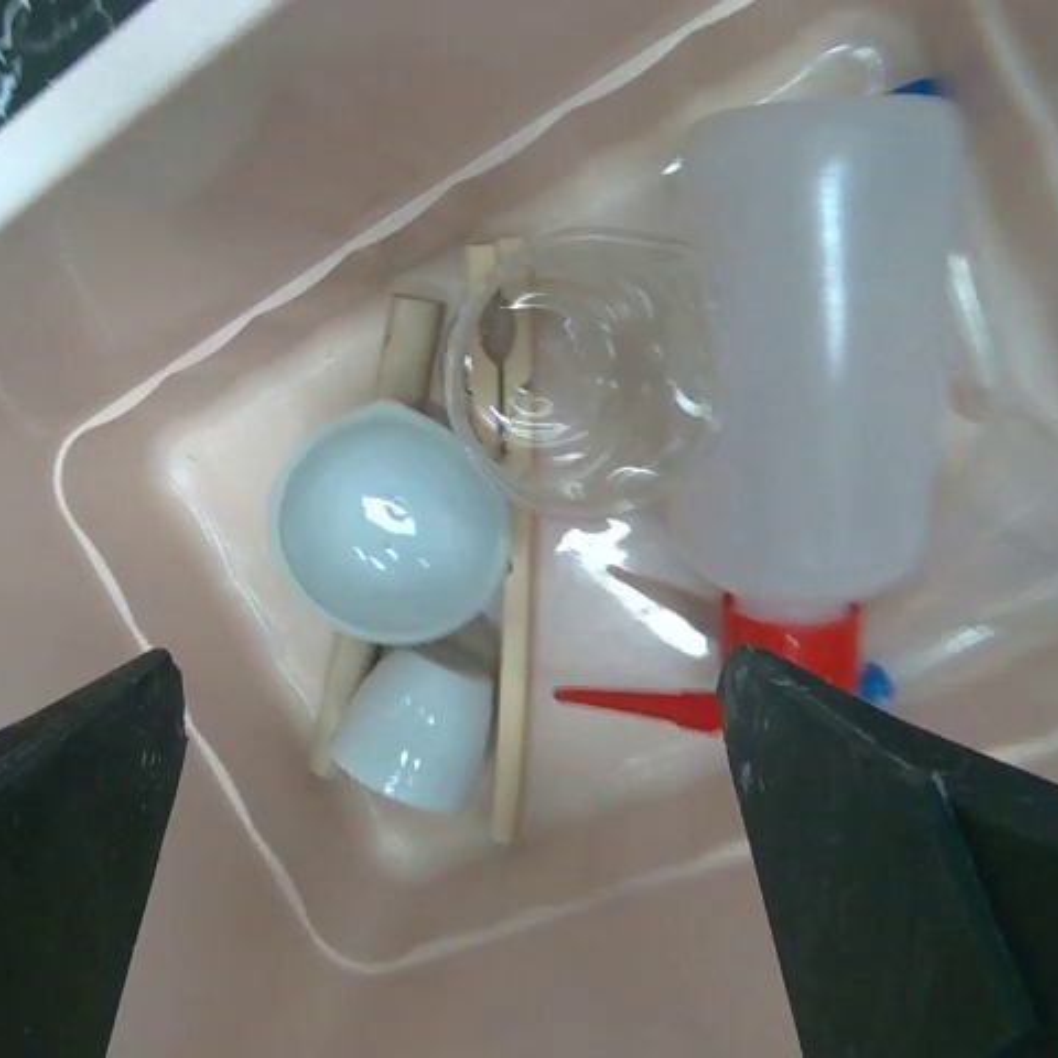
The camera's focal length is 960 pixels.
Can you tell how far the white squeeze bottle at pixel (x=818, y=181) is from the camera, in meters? Estimated at 0.193 m.
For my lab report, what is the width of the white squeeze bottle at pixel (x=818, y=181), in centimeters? The white squeeze bottle at pixel (x=818, y=181): about 5.0 cm.
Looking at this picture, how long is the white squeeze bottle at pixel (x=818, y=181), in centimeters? About 11.3 cm.
